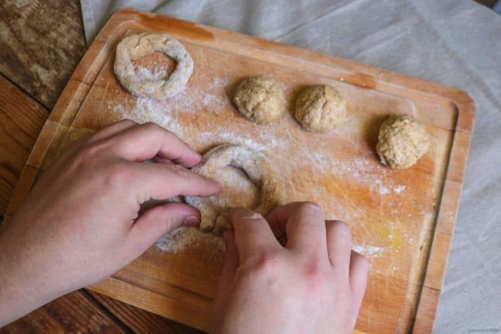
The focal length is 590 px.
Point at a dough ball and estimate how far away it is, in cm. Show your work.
Location: (401, 141)
Opposite edges: (389, 165), (413, 118)
Span in the image = √((413 - 389)² + (165 - 118)²) = 53 px
Real span ≈ 4.6 cm
Distance from the camera = focal length · real span / span in the image = 590 · 4.6 / 53 = 51.2 cm
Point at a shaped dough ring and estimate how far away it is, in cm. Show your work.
Location: (253, 172)
Opposite edges: (196, 208), (270, 163)
Span in the image = √((270 - 196)² + (208 - 163)²) = 87 px
Real span ≈ 7.5 cm
Distance from the camera = focal length · real span / span in the image = 590 · 7.5 / 87 = 50.9 cm
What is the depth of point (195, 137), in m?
0.55
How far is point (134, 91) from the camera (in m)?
0.55
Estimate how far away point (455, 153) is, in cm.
51.9
